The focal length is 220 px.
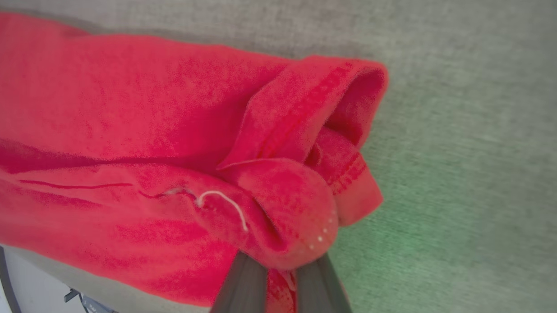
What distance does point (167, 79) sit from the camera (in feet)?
0.283

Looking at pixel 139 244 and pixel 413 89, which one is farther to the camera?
pixel 139 244

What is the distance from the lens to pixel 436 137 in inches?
3.03

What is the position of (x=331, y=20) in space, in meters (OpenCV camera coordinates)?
(0.018, -0.046, 0.074)

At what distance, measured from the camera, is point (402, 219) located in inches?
3.41

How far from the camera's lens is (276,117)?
0.074 meters

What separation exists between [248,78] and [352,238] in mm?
76

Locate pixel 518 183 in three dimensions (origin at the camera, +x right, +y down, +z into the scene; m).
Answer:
(0.085, 0.010, 0.075)

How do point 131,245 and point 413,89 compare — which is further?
point 131,245

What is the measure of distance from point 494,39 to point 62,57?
169mm

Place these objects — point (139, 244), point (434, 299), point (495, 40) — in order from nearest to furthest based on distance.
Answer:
point (495, 40) < point (434, 299) < point (139, 244)

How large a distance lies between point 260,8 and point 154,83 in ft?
0.164

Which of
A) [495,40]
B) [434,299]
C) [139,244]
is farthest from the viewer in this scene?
[139,244]

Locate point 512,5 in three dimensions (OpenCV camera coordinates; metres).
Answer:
(0.073, -0.047, 0.064)

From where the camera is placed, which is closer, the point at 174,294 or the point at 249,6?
the point at 249,6

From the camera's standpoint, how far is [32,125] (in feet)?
0.386

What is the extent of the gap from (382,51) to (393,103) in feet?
0.060

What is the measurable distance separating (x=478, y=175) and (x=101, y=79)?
0.155 meters

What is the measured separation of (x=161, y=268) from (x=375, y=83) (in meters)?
0.151

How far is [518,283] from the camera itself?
8.3 centimetres

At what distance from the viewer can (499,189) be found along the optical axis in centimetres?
7.6

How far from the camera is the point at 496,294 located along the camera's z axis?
0.086 m

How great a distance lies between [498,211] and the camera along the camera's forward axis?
7.8cm
